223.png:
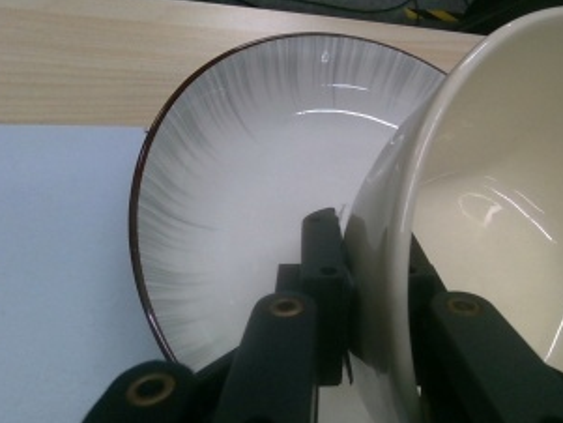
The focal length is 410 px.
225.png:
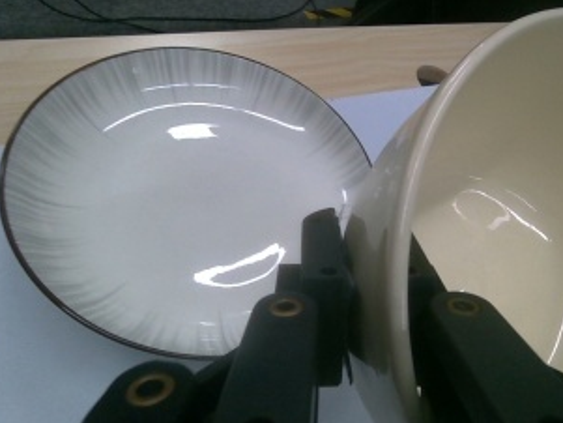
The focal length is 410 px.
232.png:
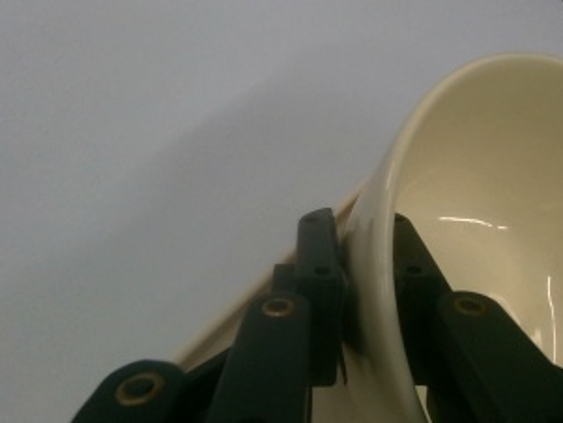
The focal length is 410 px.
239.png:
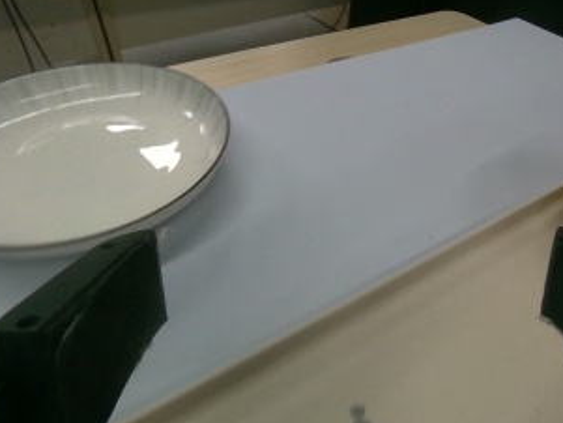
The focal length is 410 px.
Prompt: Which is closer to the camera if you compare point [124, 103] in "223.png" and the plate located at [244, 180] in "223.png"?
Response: the plate located at [244, 180] in "223.png"

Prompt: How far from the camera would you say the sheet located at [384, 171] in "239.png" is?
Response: about 272 millimetres

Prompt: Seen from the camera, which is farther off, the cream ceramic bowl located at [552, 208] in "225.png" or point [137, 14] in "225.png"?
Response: point [137, 14] in "225.png"

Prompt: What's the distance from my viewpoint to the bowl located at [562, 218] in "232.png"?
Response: about 116 millimetres

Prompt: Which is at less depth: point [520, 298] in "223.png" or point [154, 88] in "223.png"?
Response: point [520, 298] in "223.png"

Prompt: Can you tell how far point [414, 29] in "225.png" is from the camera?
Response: about 414 millimetres

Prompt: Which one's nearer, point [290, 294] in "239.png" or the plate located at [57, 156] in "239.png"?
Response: point [290, 294] in "239.png"

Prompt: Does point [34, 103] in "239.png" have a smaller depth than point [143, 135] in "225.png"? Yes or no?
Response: no

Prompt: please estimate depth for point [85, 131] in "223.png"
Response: about 162 millimetres

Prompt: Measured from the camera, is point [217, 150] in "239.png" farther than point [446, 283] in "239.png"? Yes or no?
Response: yes

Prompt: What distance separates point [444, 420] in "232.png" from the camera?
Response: about 59 millimetres

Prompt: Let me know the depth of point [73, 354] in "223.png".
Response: about 128 millimetres

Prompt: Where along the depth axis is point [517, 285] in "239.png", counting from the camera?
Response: about 205 millimetres

